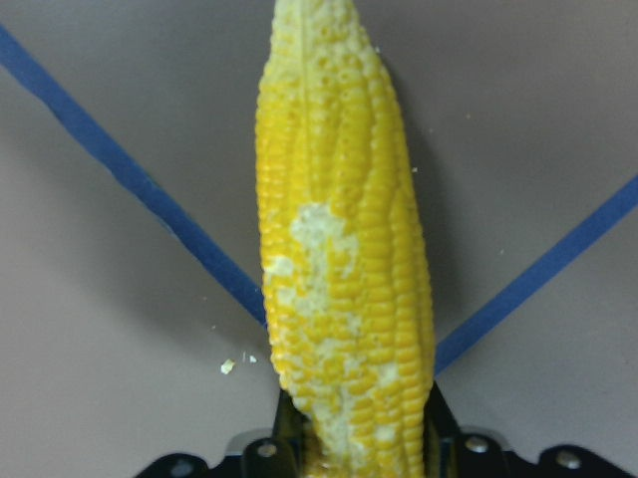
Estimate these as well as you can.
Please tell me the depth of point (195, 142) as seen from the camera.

Around 6.1 inches.

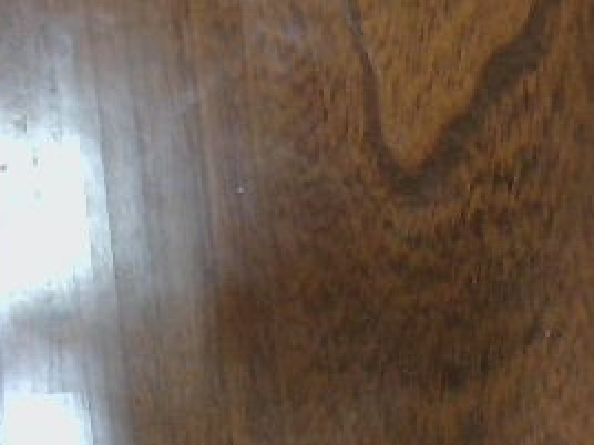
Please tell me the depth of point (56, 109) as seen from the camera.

Around 8.9 inches.

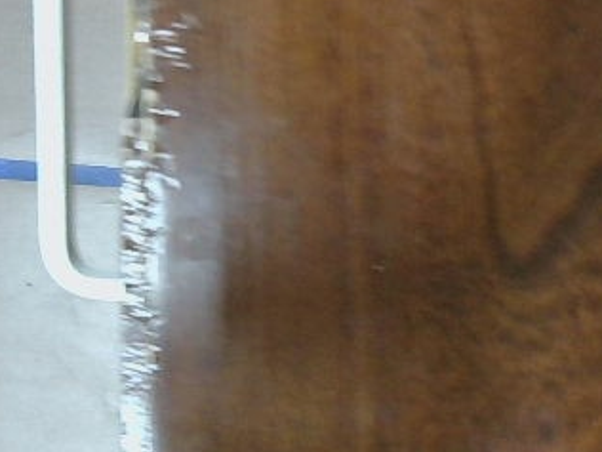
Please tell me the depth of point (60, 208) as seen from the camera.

Around 17.4 inches.

